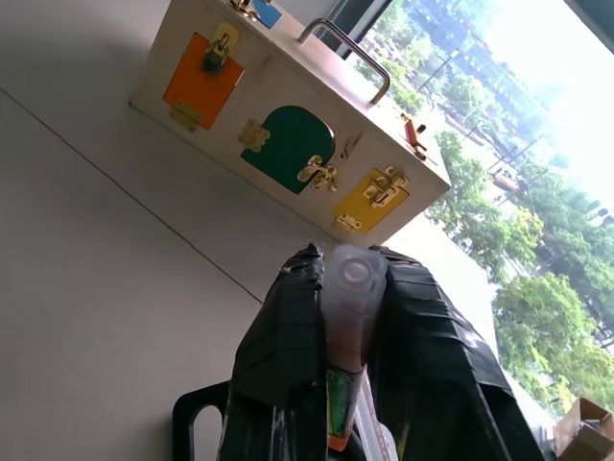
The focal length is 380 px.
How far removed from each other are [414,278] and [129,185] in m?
0.262

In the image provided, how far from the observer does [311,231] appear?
0.383 m

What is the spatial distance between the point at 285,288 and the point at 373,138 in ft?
0.917

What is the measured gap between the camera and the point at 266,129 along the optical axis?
0.333m

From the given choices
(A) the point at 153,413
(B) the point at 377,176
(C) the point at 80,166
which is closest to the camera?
(A) the point at 153,413

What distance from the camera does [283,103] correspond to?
0.318m

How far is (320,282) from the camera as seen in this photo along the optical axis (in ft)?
0.253

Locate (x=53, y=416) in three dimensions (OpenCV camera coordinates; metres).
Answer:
(-0.115, 0.086, 0.173)

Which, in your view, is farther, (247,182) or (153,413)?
(247,182)

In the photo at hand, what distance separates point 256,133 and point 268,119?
18 millimetres

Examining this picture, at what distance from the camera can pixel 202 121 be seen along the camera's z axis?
332 mm

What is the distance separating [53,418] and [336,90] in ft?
0.932

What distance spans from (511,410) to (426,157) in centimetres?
32.4

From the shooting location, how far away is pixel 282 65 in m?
0.299

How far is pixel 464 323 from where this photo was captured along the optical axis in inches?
2.60

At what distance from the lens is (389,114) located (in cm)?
37.3

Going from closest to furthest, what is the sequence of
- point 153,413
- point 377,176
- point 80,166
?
point 153,413
point 80,166
point 377,176

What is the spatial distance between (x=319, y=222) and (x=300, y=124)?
106 mm

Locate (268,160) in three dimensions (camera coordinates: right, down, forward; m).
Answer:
(-0.031, -0.064, 0.352)

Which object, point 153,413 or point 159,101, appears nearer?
point 153,413

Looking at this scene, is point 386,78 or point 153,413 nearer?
point 153,413

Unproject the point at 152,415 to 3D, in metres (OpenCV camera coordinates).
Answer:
(-0.079, 0.097, 0.197)

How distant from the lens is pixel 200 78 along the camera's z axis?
0.310 m
